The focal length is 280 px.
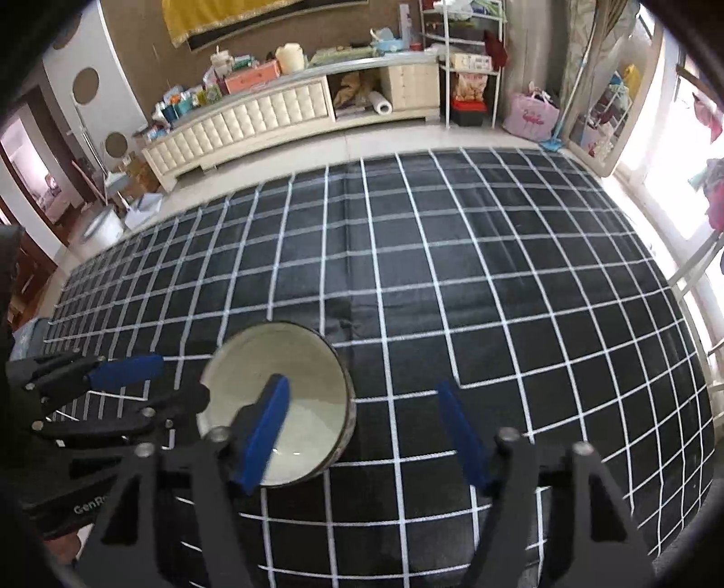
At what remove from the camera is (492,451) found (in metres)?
0.07

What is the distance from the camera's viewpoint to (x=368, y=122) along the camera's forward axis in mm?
1240

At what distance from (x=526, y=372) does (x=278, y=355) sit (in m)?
0.18

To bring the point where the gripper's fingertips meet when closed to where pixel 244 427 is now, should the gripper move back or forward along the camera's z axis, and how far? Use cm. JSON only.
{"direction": "back", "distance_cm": 5.2}

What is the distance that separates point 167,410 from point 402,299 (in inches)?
7.53

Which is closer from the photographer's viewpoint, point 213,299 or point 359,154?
point 213,299

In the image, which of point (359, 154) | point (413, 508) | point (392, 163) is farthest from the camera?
point (359, 154)

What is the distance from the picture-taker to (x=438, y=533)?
0.446 feet

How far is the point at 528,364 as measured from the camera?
0.19 meters

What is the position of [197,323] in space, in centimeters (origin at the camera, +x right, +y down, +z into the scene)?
(-17.1, 1.7, 25.0)

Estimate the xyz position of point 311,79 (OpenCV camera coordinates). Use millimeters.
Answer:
(-248, -1092, 981)

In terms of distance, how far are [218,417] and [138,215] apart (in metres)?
1.69

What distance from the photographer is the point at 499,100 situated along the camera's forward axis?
1.07 metres

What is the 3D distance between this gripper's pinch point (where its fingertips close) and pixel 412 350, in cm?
8.8

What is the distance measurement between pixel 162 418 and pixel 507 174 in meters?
0.42

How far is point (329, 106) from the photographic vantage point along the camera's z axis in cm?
113.3

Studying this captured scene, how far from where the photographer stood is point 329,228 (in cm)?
28.9

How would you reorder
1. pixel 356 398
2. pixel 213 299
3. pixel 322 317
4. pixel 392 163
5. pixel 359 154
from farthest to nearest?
pixel 359 154 → pixel 392 163 → pixel 213 299 → pixel 322 317 → pixel 356 398

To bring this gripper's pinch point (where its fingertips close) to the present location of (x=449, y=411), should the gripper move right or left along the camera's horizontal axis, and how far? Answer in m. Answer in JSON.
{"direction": "right", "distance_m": 0.031}

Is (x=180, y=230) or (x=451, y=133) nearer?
(x=180, y=230)

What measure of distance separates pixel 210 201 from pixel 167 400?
0.37m

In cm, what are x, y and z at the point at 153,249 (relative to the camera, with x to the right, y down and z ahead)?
(-32.6, -8.9, 33.5)

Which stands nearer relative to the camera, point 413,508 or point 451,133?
point 413,508

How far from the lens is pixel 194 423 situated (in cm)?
19.6

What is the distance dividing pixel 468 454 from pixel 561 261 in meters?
0.25

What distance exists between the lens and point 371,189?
31.4 centimetres

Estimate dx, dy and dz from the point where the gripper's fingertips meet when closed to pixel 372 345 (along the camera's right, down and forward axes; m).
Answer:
(0.006, -0.006, 0.086)
